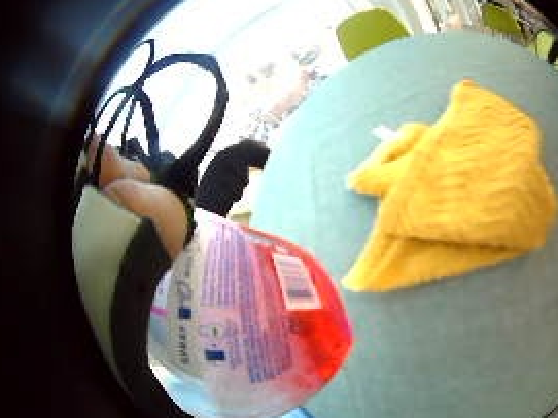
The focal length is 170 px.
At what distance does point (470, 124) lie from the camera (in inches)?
2.63

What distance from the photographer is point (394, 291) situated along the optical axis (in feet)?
0.38

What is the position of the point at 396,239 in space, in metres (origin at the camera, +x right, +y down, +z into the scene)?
(0.100, 0.028, 0.120)

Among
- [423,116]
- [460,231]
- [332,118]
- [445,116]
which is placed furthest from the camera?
[332,118]

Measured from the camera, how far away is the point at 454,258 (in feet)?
0.24

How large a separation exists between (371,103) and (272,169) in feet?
0.90

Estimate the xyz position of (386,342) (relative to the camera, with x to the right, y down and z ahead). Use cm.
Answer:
(8.7, 13.0, 10.2)

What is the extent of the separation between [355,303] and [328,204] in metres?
0.13

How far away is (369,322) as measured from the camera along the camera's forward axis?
0.405ft

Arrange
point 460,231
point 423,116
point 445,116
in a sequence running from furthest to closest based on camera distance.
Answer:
point 423,116
point 445,116
point 460,231

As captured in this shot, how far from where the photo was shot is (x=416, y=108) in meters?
0.15

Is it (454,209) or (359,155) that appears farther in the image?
(359,155)

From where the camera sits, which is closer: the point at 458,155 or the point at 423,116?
the point at 458,155

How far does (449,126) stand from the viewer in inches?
3.36

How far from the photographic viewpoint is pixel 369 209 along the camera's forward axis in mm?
169

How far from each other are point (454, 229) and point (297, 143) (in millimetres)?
350

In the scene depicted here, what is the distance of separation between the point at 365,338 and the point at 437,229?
12.9 centimetres

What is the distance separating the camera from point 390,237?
0.13 metres

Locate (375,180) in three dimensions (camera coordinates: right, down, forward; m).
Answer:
(0.096, -0.030, 0.149)

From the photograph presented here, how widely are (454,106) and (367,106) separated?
0.16 metres

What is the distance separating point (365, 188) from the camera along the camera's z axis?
0.536 feet

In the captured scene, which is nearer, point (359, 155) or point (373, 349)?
point (373, 349)

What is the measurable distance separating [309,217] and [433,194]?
0.17 metres
